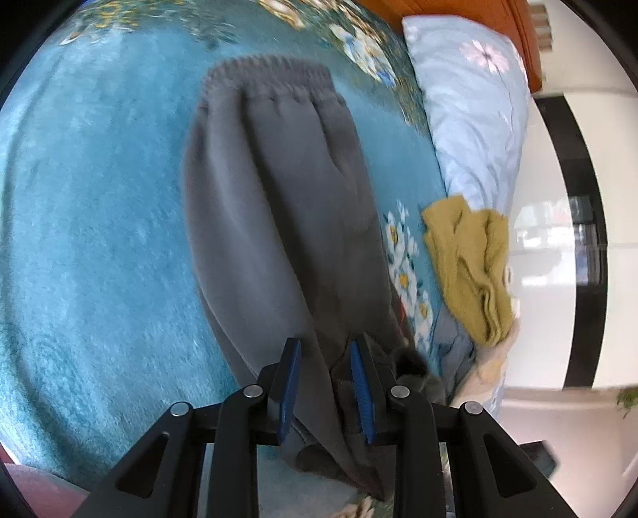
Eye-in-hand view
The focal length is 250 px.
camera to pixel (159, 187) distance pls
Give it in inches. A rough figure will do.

Pixel (159, 187) appears at a camera distance of 5 in.

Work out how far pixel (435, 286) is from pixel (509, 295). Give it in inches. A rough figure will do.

In the real scene, pixel (435, 286) and pixel (509, 295) are separated by 6 in, point to point.

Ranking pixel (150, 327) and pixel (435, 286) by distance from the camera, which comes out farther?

In terms of distance to the camera, between pixel (150, 327) and pixel (435, 286) the larger belongs to pixel (435, 286).

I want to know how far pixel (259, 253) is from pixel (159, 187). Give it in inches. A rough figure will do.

The distance of pixel (259, 253) from pixel (159, 187) is about 3 in.

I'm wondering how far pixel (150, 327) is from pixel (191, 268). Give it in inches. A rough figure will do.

The straight-line distance between pixel (191, 268) and pixel (150, 327) is 2 in.

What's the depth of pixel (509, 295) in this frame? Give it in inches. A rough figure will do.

Measured from the camera, pixel (509, 295) is 14 in away.

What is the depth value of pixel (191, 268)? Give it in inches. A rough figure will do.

The distance between the lens and pixel (191, 268) is 6 in.

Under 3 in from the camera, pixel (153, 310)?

No

